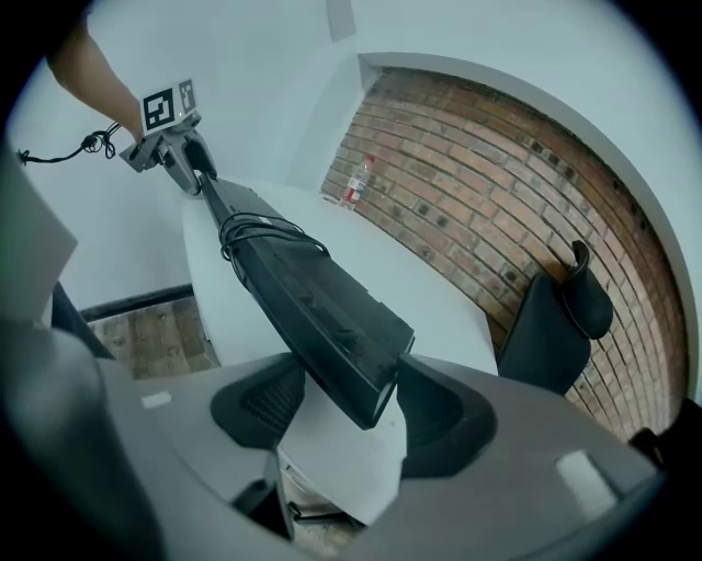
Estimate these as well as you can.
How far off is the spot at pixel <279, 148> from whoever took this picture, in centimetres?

56.5

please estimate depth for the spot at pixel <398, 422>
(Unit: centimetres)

10.9

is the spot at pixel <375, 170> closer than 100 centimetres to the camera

Yes.

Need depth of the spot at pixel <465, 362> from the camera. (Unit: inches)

8.2

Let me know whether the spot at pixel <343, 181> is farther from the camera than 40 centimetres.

Yes.

